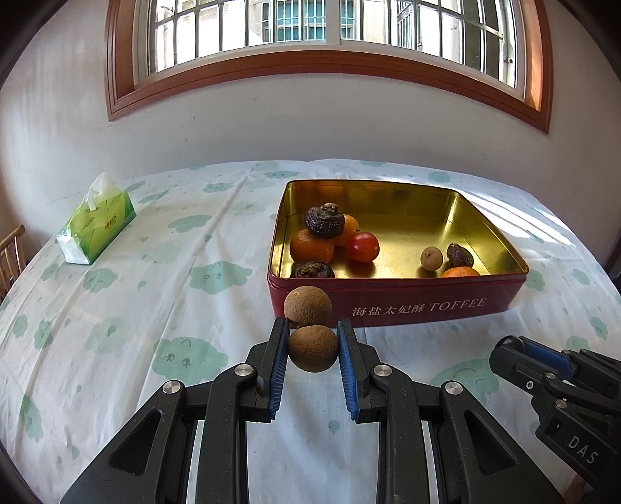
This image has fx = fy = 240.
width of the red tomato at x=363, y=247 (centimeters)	3.1
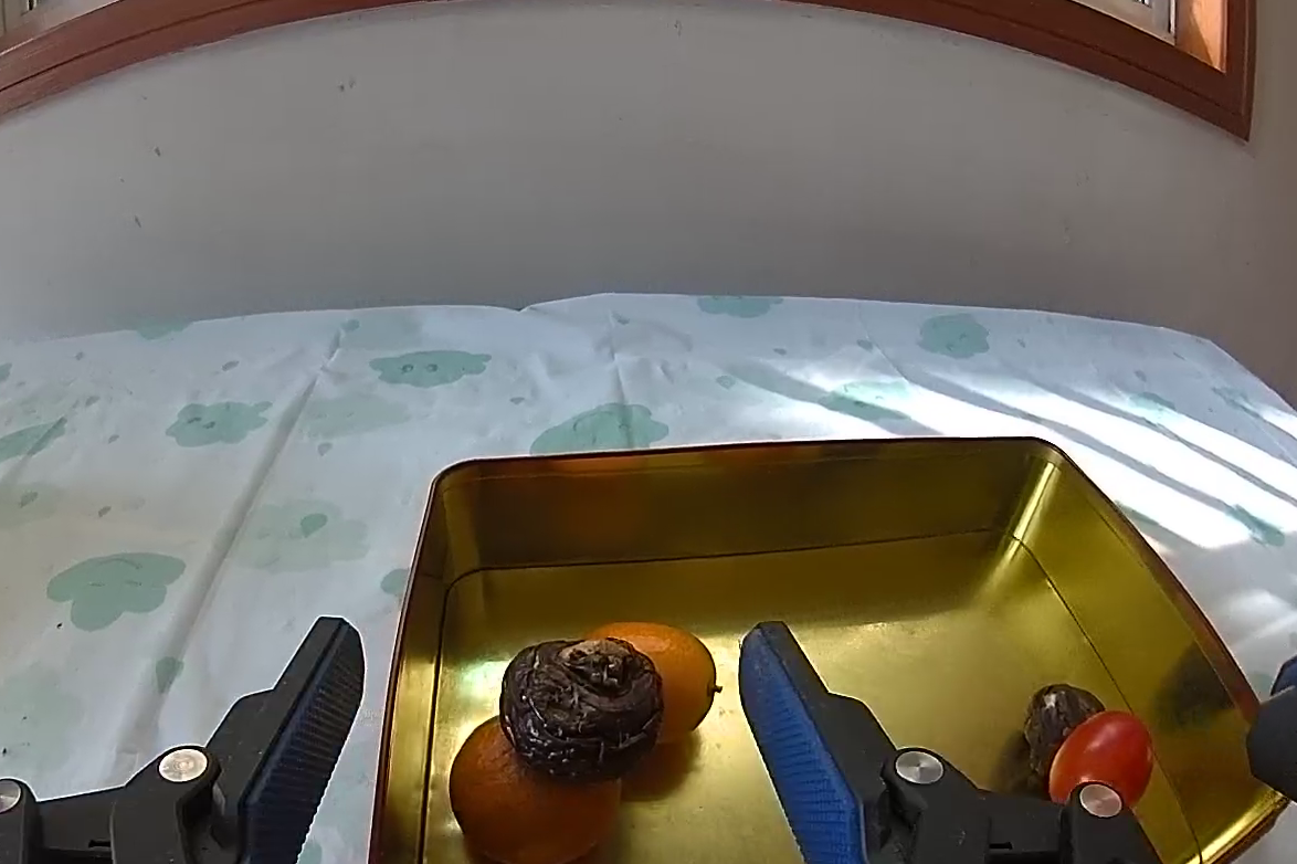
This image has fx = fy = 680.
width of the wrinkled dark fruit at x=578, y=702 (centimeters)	3.5
